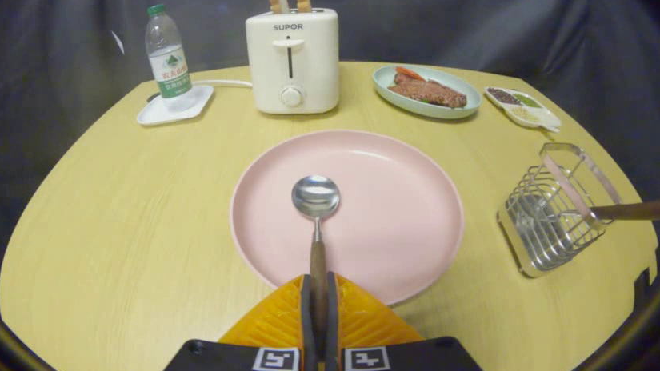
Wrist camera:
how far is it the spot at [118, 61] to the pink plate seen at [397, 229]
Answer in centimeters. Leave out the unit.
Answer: 93.1
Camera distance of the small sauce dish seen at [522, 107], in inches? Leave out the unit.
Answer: 16.3
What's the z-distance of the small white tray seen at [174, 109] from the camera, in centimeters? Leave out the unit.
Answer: 38.4
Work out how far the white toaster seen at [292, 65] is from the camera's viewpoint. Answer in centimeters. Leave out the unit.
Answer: 30.2
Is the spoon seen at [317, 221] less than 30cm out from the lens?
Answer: yes
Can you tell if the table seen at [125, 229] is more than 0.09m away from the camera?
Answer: yes
